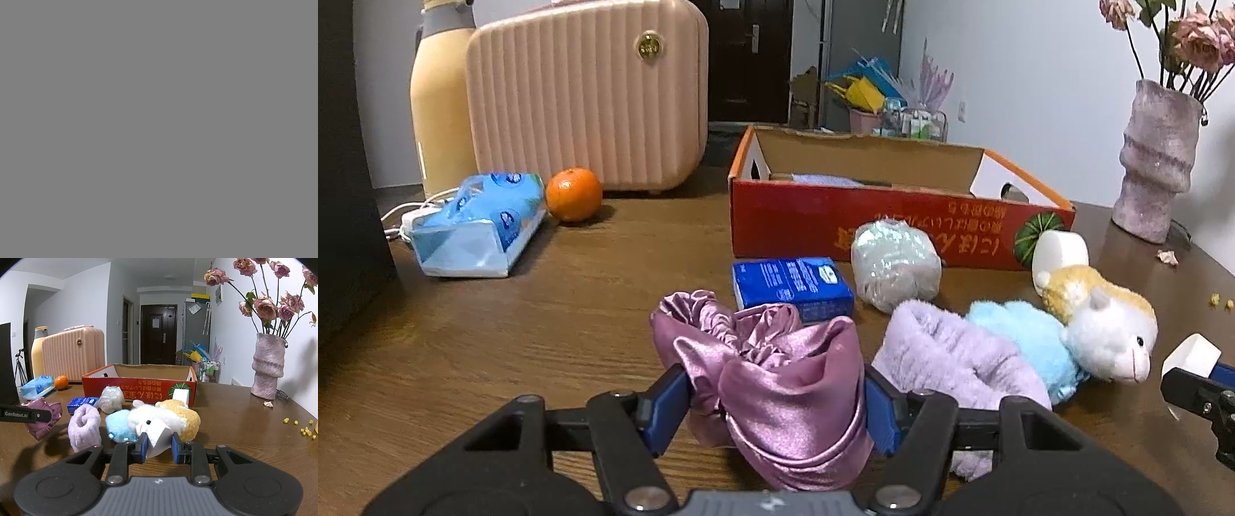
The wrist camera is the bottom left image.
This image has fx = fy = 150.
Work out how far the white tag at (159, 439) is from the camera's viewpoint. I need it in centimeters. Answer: The camera is 13.0 cm from the white tag at (159, 439).
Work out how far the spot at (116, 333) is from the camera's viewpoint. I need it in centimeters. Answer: The camera is 296.1 cm from the spot at (116, 333).
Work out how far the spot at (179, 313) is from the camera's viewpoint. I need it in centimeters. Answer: The camera is 407.2 cm from the spot at (179, 313).
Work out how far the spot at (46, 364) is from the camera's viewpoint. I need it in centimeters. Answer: The camera is 53.6 cm from the spot at (46, 364).
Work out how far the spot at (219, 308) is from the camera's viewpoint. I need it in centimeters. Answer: The camera is 180.4 cm from the spot at (219, 308).
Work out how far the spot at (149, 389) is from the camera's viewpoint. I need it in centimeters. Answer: The camera is 37.7 cm from the spot at (149, 389).
